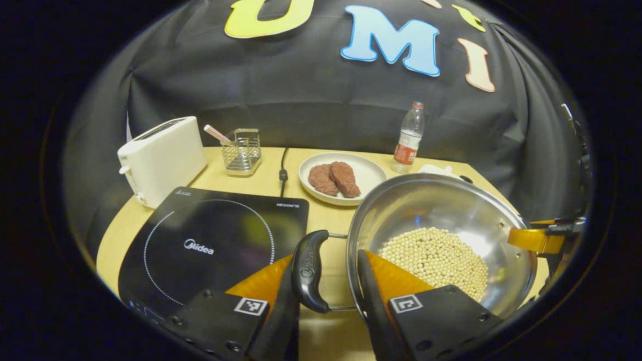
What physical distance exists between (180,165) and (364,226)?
1.381 ft

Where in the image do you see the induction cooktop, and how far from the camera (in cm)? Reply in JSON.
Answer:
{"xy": [215, 247], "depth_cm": 18.1}

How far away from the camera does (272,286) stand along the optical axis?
8.6 centimetres

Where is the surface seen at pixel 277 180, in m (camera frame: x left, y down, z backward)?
(0.108, -0.001, -0.424)

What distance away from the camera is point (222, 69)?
15.69 inches

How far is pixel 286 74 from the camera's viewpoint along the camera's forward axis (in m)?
0.445

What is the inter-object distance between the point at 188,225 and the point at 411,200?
0.329 meters

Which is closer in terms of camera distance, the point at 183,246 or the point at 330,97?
the point at 183,246

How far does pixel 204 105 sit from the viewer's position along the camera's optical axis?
0.463 meters

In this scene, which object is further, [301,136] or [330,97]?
[301,136]

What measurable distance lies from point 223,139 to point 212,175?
4.89 inches

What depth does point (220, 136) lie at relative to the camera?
354 mm

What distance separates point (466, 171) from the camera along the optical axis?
52.8 centimetres

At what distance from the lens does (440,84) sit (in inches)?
17.32

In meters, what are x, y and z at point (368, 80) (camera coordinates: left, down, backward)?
(-0.149, -0.358, -0.463)

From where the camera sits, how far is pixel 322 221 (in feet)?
1.039

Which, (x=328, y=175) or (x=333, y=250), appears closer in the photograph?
(x=333, y=250)

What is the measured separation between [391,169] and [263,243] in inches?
17.08
